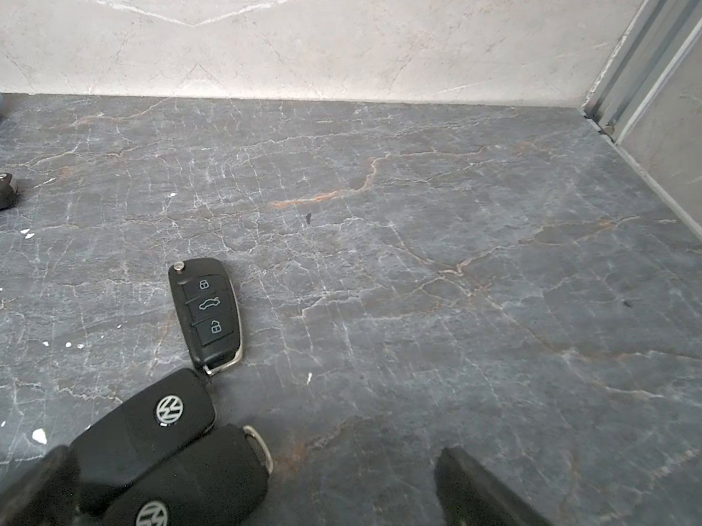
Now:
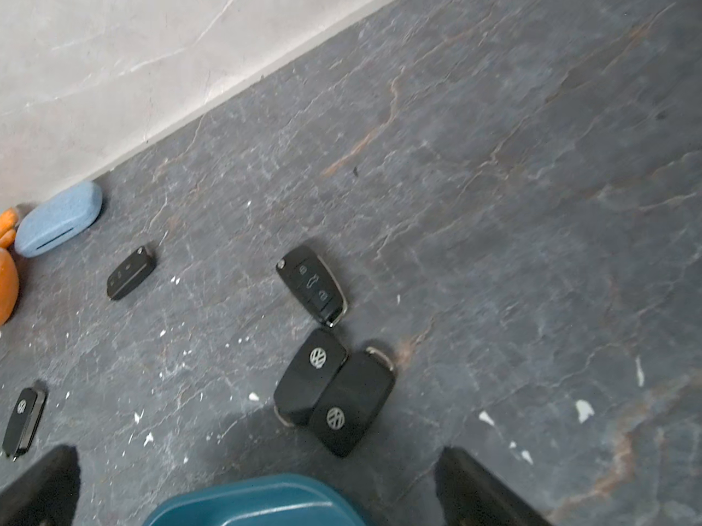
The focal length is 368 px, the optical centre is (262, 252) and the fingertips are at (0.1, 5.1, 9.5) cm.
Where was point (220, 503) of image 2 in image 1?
out of view
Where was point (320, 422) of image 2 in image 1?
[124, 519]
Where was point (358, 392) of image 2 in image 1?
[205, 490]
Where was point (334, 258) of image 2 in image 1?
[247, 295]
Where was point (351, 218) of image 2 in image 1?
[285, 261]
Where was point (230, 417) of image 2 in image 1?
out of view
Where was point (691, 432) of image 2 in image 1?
out of view
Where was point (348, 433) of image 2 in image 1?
out of view
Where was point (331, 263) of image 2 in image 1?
[241, 298]
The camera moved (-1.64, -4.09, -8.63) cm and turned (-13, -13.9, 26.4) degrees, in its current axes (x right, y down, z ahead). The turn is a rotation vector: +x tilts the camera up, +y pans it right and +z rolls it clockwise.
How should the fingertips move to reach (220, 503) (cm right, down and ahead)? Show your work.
In image 1: out of view, so can't triangulate
Estimated depth ≈ 25.6 cm
Right of the camera ≈ -2.9 cm
Down from the camera ≈ 16.3 cm
From the fingertips = (right, down, depth) - fingertips = (-2.9, 16.3, 25.6) - (0.1, 5.1, 9.5) = (-3.0, 11.2, 16.1) cm
Would the fingertips close on that exact spot? no
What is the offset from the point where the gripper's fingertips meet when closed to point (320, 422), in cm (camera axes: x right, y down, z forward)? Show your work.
In image 1: (124, 519)
Lens distortion: small
Corrected for the turn = (124, 519) rotated by (13, 13.9, -26.4) degrees = (322, 415)
Disparity in y = 415 - 422 = -7 px, too small to triangulate
Estimated depth ≈ 25.3 cm
Right of the camera ≈ 4.0 cm
Down from the camera ≈ 10.9 cm
From the fingertips = (right, down, depth) - fingertips = (4.0, 10.9, 25.3) - (0.1, 5.1, 9.5) = (3.9, 5.8, 15.8) cm
Would the fingertips close on that exact spot? no
